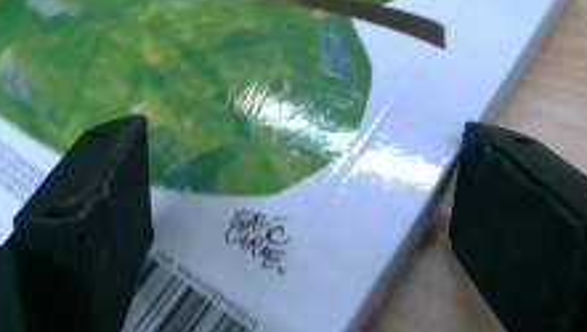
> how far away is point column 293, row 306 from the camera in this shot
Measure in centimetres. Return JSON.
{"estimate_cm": 8.7}
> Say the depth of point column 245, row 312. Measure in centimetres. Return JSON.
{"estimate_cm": 8.8}
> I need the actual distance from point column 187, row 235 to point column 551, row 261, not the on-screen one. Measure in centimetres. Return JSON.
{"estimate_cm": 5.3}
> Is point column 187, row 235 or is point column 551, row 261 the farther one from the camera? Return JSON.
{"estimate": "point column 187, row 235"}
